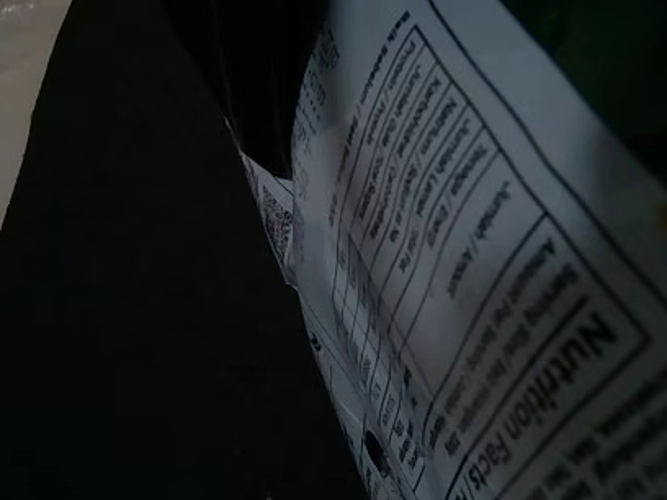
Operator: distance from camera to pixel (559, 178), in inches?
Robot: about 2.6 inches
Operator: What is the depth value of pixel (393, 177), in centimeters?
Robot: about 7.1 centimeters
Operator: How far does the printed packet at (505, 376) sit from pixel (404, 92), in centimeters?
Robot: about 3.2 centimeters
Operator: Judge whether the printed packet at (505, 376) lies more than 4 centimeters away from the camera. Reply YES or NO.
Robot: YES
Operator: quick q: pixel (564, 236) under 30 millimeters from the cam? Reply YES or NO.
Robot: NO
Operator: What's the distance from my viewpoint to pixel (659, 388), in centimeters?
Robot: about 6.2 centimeters
